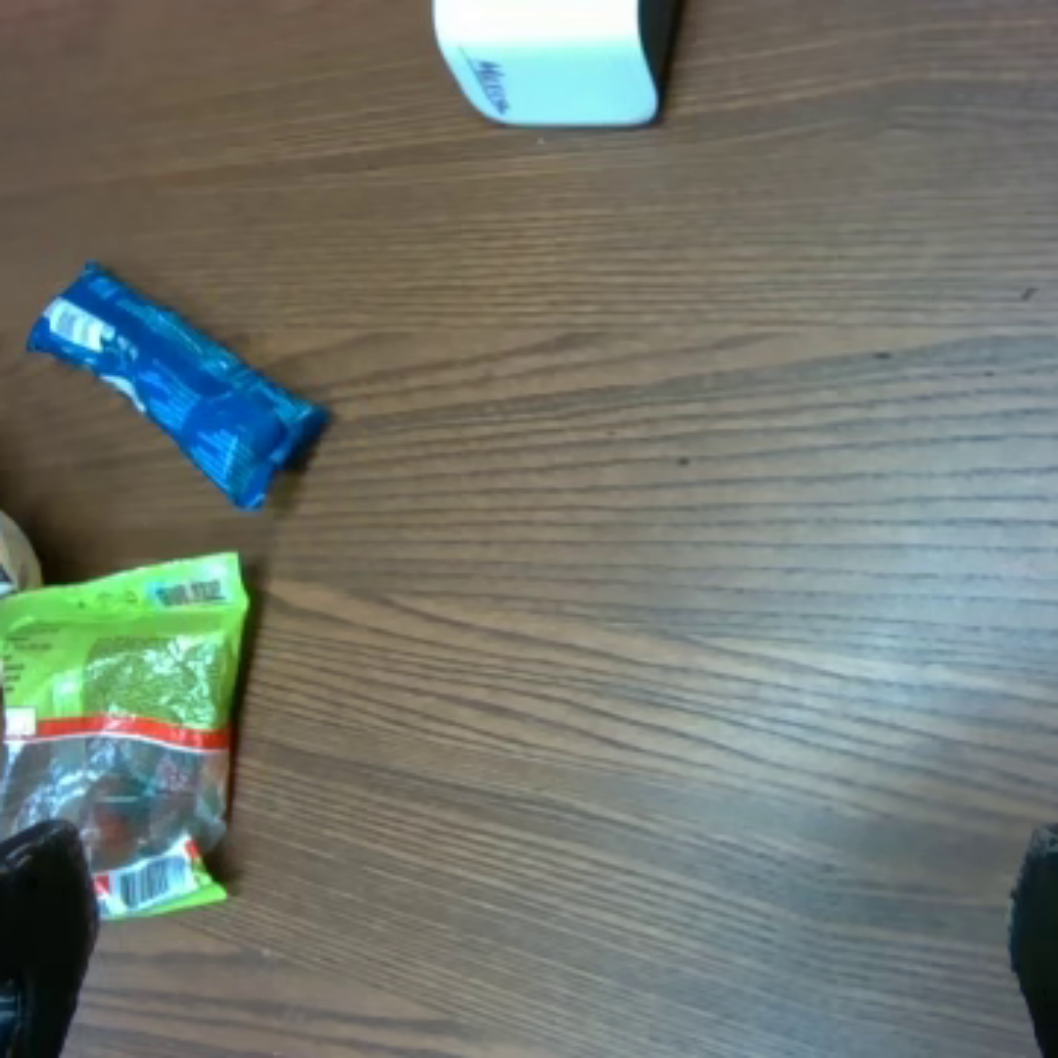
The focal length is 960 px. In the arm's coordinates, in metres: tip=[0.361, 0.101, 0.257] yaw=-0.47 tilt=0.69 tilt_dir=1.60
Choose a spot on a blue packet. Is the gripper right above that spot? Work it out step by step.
Blue packet: pixel (239, 424)
Spot straight below the gripper: (827, 738)
Gap right in the image ≈ -0.247 m
Gap up in the image ≈ 0.133 m
Image right, in the arm's axes = (cos(yaw), sin(yaw)) = (cos(-0.47), sin(-0.47)) = (0.892, -0.453)
Image up, in the arm's axes = (-sin(yaw), cos(yaw)) = (0.453, 0.892)
Move = gap right · image right + gap up · image up = -0.247 · (0.892, -0.453) + 0.133 · (0.453, 0.892) = (-0.160, 0.231) m
Target = tip + move = (0.361, 0.101) + (-0.160, 0.231) = (0.201, 0.332) m
Distance to move = √((-0.160)² + 0.231²) = 0.281 m
Lined up (within 0.02 m)? 0.281 ≥ 0.02, so no
